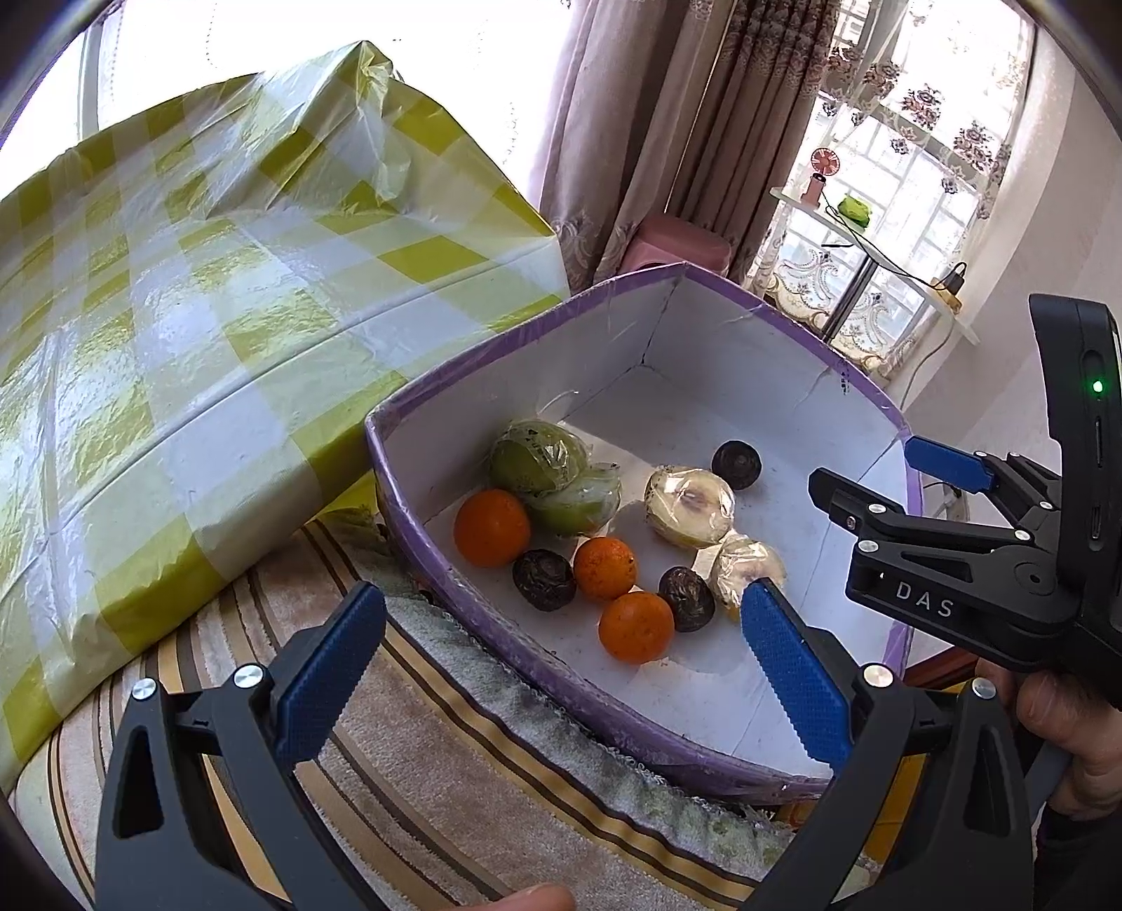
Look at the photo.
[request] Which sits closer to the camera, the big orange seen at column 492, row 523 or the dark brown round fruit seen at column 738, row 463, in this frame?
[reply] That would be the big orange.
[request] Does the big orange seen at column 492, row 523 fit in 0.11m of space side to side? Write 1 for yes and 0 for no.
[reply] 1
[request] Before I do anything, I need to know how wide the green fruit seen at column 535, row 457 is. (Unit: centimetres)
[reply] About 5.8cm across.
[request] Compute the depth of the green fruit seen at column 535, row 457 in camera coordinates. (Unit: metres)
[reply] Looks like 0.239m.
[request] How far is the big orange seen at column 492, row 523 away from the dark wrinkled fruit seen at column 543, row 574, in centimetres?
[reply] Just about 3.9cm.
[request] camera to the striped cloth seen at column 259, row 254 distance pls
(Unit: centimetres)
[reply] The striped cloth seen at column 259, row 254 sits about 23.0cm away.
